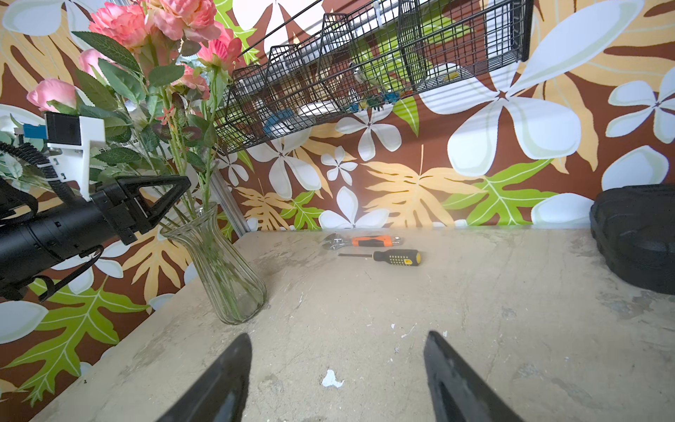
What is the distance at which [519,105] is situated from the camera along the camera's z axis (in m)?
0.378

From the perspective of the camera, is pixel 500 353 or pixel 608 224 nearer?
pixel 500 353

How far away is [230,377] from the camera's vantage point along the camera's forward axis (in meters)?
0.077

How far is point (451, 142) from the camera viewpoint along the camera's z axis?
44.9 cm

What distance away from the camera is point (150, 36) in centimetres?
29.2

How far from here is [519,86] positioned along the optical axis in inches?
14.43

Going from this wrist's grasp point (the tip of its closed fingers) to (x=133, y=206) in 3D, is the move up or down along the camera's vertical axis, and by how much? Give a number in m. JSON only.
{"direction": "up", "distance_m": 0.055}

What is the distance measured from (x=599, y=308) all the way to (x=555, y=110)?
26.5 centimetres

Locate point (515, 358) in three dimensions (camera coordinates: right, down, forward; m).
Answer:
(0.204, 0.156, 0.268)

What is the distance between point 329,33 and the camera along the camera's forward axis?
0.424 metres

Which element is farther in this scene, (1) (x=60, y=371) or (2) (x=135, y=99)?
(1) (x=60, y=371)

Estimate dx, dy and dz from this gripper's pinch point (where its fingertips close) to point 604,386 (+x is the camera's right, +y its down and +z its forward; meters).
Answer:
(0.255, 0.106, 0.130)

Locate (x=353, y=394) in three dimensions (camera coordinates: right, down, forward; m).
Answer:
(0.022, 0.213, 0.294)

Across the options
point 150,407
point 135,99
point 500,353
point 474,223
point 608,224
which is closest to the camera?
point 500,353

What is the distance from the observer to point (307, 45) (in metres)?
0.448

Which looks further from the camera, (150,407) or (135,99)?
(150,407)

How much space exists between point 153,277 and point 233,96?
526 mm

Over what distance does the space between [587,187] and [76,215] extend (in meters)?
0.720

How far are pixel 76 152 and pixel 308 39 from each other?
38.3cm

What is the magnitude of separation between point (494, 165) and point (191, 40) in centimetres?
51.6

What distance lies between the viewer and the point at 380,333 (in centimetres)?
34.9

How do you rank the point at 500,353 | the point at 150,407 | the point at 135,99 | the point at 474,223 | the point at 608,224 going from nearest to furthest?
the point at 500,353 → the point at 608,224 → the point at 135,99 → the point at 150,407 → the point at 474,223

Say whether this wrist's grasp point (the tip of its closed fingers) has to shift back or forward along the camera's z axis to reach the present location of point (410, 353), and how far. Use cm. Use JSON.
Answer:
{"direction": "forward", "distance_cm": 21.7}

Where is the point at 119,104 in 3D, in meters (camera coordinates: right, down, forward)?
(-0.343, -0.156, 0.373)

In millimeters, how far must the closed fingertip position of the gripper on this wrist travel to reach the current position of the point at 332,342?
304

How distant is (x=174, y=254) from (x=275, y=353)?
52.8 cm

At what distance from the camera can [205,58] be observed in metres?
0.347
